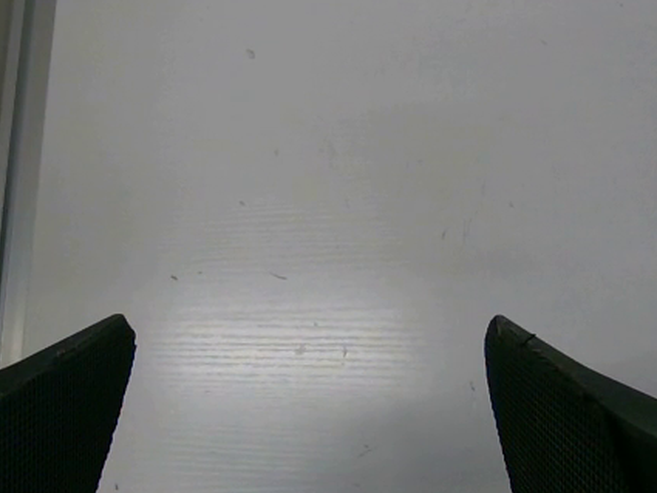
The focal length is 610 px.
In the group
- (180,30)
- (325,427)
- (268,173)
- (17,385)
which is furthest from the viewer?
(180,30)

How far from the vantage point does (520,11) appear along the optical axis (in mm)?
454

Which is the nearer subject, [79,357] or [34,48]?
[79,357]

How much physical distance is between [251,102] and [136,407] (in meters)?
0.229

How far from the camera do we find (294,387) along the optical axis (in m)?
0.396

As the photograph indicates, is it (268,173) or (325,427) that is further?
(268,173)

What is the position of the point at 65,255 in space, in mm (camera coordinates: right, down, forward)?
(-186, 7, 428)

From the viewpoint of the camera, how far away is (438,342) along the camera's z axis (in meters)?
0.398

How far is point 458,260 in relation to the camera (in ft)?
1.347

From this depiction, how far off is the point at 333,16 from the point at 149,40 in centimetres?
14.2

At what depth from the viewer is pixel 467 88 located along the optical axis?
44.1 centimetres

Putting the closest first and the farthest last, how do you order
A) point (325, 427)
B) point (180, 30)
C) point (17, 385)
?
point (17, 385) < point (325, 427) < point (180, 30)

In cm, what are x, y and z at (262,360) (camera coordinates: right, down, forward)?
(-4.4, 7.6, 40.2)

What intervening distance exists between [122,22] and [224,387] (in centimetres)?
29.2

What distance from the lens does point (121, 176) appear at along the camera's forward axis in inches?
17.36

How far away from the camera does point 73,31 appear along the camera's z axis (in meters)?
0.473

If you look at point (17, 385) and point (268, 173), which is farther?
point (268, 173)

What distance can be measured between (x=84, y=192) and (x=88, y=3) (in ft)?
0.517

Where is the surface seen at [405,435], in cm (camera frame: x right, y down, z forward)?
(4.9, 12.0, 38.4)

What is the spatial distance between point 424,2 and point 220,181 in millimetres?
205

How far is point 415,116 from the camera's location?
17.27 inches

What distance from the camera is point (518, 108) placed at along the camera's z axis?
0.435 m

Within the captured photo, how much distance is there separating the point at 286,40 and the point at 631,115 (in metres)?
0.256
